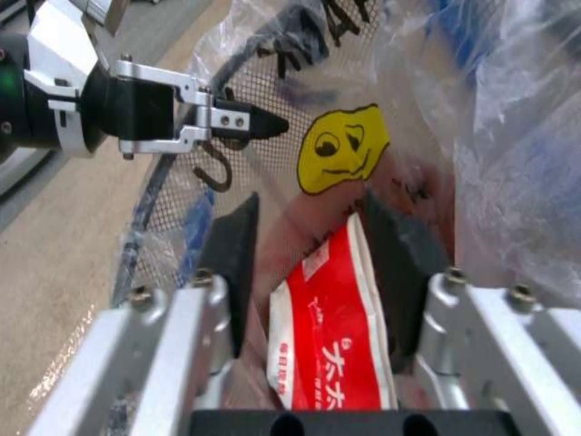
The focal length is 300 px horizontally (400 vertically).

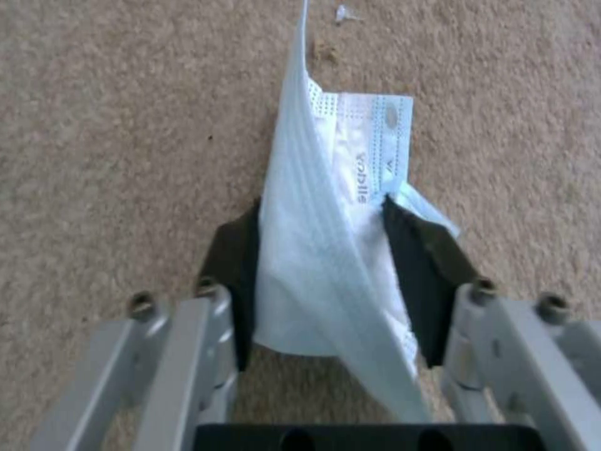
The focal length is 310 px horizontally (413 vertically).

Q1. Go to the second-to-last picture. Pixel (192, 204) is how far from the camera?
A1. 207 mm

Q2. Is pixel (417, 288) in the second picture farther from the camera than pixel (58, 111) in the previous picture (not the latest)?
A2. nope

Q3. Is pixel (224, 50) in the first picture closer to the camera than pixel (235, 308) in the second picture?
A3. nope

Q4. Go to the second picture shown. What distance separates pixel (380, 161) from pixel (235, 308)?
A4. 101 mm

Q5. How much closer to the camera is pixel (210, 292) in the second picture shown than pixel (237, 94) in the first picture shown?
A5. 117 mm

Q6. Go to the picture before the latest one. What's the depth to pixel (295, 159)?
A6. 237 mm

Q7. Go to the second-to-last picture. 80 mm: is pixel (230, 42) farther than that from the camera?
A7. yep

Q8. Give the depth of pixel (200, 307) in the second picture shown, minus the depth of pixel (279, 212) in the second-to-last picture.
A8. -179 mm

